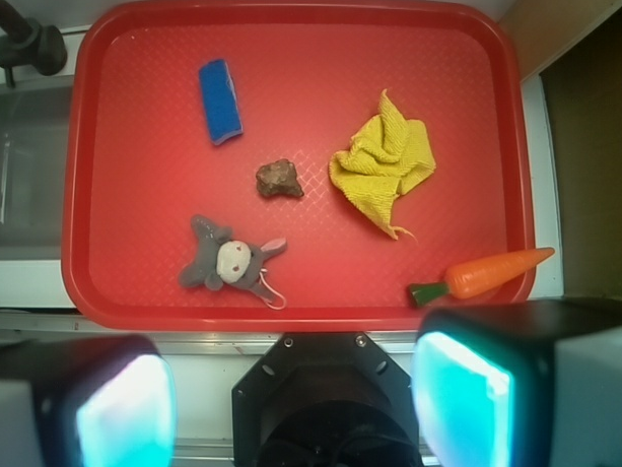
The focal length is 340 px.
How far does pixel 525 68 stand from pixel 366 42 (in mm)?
158

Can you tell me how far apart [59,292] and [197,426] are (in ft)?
0.601

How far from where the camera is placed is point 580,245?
1.034ft

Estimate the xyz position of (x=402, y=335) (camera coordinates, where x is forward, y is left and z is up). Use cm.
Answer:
(30.2, -8.3, -9.2)

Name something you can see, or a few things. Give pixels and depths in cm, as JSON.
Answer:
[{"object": "tap", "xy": [24, 42], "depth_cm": 27.7}, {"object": "toy mouse", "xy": [228, 261], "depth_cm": 27.6}, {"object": "brown rock", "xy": [279, 180], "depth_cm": 29.6}, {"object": "blue sponge", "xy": [220, 101], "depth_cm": 30.9}, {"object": "red tray", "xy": [293, 312], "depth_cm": 29.4}]

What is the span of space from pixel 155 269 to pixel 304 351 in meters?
0.153

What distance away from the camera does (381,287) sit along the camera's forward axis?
30.9 centimetres

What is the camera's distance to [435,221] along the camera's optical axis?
318 mm

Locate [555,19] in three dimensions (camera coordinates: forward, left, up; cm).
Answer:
(27.2, -21.4, 18.6)

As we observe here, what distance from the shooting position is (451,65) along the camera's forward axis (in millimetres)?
333

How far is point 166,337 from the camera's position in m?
0.297

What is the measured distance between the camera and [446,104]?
0.329m

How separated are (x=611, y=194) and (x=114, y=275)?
1.480 feet

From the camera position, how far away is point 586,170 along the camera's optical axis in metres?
0.304

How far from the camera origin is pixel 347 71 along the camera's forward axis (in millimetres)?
325
